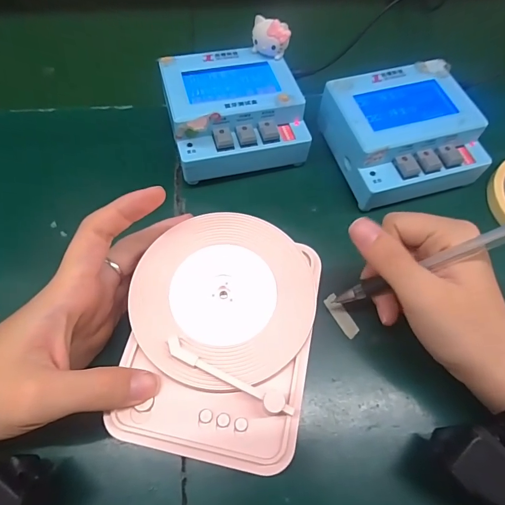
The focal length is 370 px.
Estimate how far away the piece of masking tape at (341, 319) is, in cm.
25.3
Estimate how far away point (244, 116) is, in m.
0.276
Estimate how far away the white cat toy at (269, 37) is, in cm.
29.6
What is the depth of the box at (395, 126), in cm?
29.4
